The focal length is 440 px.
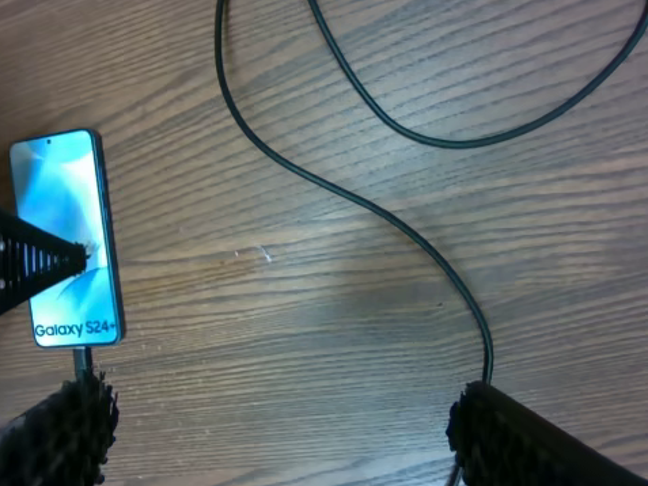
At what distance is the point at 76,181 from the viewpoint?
0.306 metres

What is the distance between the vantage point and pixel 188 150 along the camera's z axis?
301 mm

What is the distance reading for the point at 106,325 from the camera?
30.9cm

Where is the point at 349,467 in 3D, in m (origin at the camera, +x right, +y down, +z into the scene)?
(0.017, 0.151, 0.298)

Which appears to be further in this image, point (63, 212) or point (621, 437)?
point (63, 212)

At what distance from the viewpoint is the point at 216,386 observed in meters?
0.308

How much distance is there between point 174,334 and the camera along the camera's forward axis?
0.310 m

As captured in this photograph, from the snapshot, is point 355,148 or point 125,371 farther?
point 125,371

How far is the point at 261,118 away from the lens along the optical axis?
0.292 meters

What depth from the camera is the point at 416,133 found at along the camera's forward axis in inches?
10.90

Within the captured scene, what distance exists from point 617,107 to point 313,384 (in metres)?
0.249

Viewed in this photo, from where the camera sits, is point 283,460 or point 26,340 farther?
point 26,340

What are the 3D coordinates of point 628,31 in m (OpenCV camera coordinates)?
(0.171, -0.119, 0.258)

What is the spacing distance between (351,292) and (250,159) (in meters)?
0.111

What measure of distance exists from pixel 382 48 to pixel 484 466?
0.829 feet

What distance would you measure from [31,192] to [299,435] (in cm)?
26.3

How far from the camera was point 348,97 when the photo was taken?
28.3cm

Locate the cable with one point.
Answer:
(461, 291)
